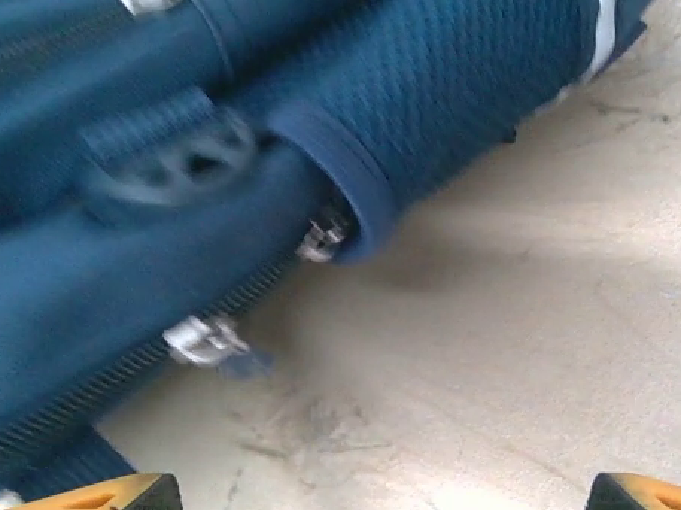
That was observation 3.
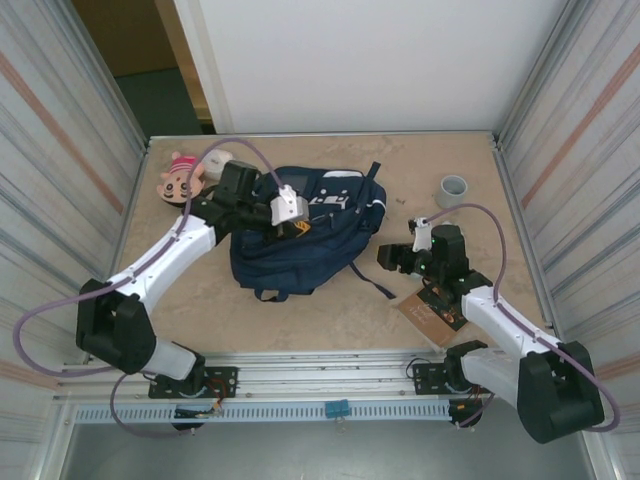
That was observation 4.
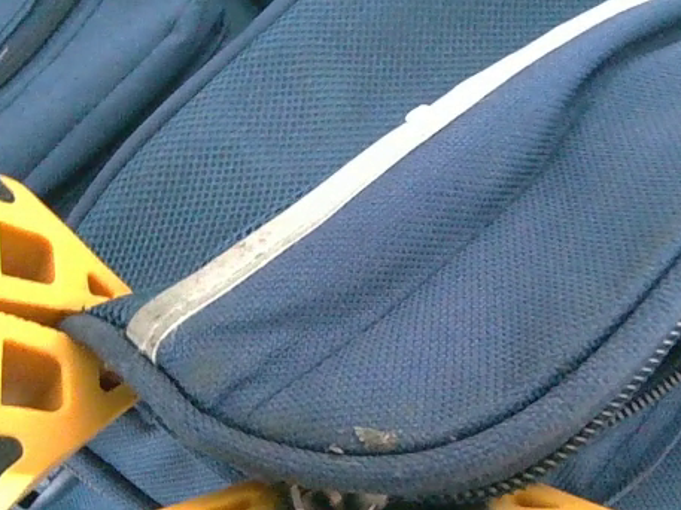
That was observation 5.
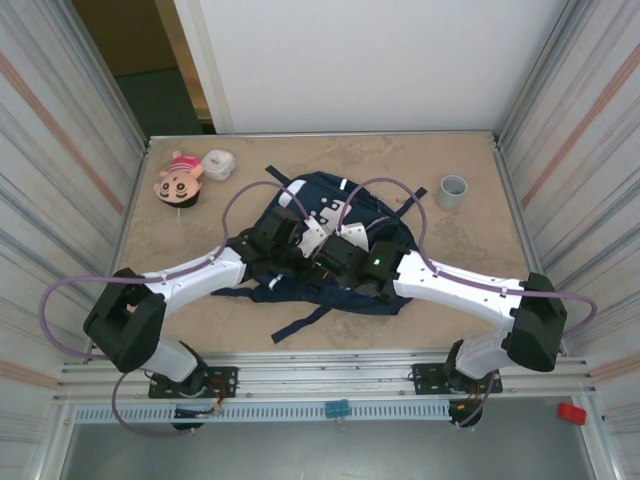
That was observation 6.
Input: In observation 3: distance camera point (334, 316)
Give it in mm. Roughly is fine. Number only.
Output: 257
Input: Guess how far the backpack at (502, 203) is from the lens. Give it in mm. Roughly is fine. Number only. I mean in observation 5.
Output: 86
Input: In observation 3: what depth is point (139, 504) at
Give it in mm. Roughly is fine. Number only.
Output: 80
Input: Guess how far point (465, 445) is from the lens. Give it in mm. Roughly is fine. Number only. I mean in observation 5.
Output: 65
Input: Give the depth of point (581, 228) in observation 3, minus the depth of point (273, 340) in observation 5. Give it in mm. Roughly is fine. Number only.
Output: 130
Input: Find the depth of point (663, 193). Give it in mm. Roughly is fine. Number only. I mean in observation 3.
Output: 200
